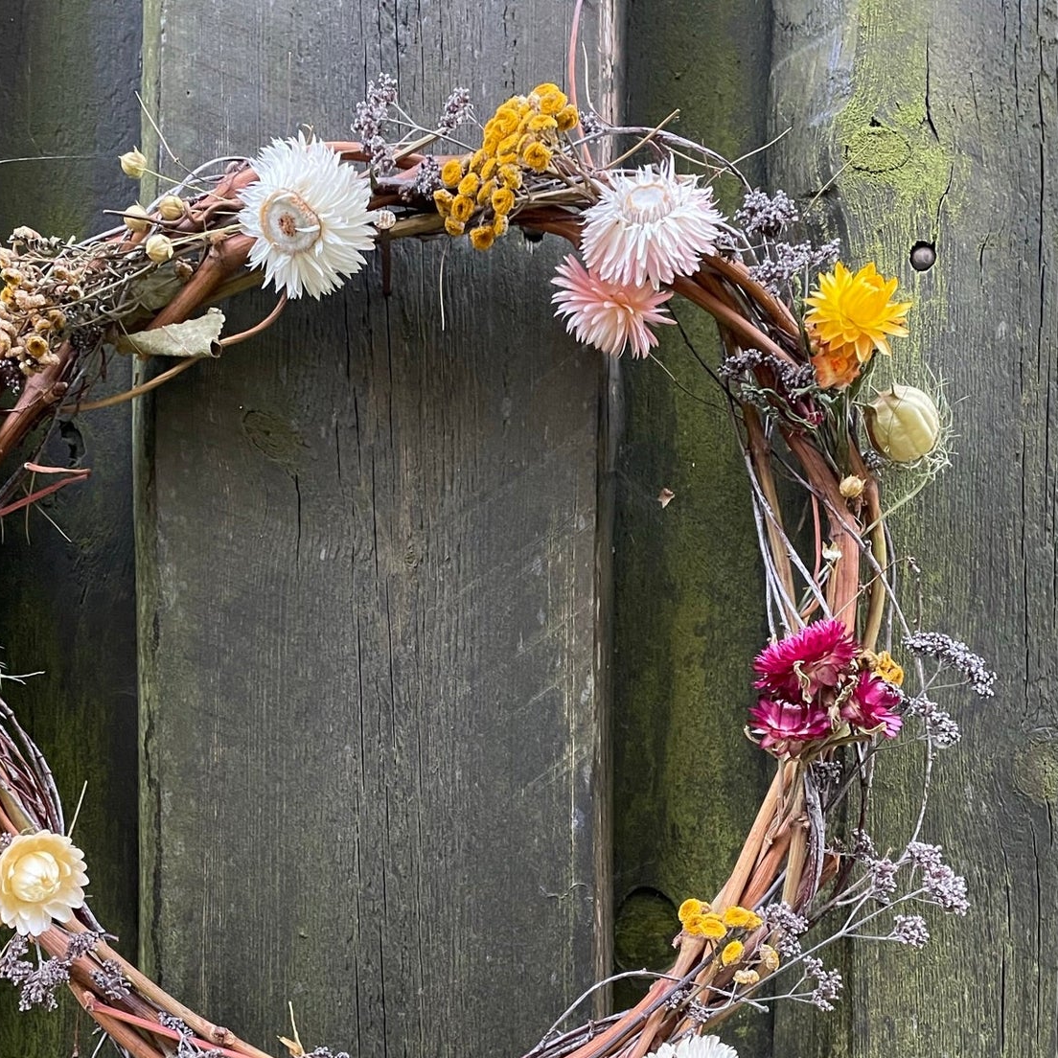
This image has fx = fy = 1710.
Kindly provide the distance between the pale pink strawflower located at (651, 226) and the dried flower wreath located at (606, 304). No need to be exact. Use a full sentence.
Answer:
The 3D distance between the pale pink strawflower located at (651, 226) and the dried flower wreath located at (606, 304) comes to 28mm.
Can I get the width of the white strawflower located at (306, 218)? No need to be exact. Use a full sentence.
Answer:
Edge to edge, the white strawflower located at (306, 218) spans 40mm.
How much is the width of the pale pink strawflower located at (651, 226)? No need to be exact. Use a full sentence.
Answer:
To grasp the pale pink strawflower located at (651, 226), the gripper must open about 42mm.
